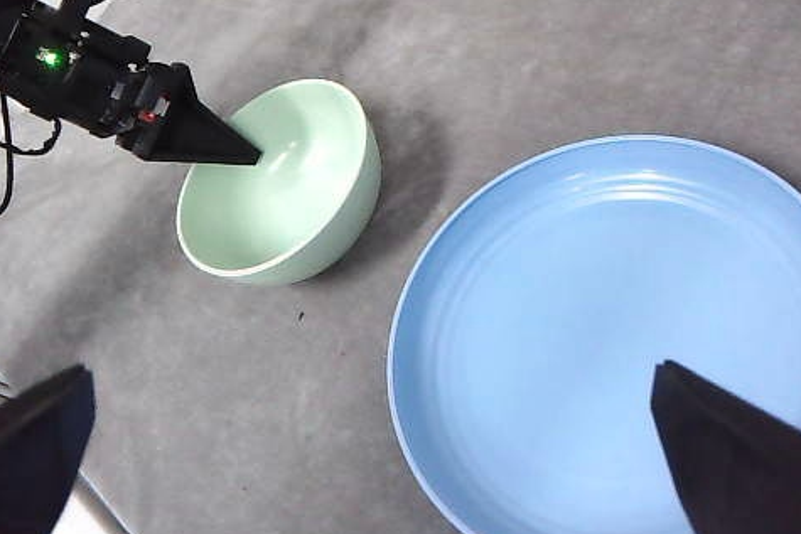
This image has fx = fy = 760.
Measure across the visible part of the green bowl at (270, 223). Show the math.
True size ≈ 13.1 cm
Opposite edges: (219, 275), (354, 98)
Size in the image = √((354 − 219)² + (275 − 98)²) = 223 px
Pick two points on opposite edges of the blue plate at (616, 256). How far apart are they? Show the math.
True size ≈ 19.4 cm
Opposite edges: (442, 513), (798, 196)
Size in the image = √((798 − 442)² + (513 − 196)²) = 477 px
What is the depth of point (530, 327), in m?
0.360
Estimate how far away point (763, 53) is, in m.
0.379
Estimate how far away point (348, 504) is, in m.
0.369
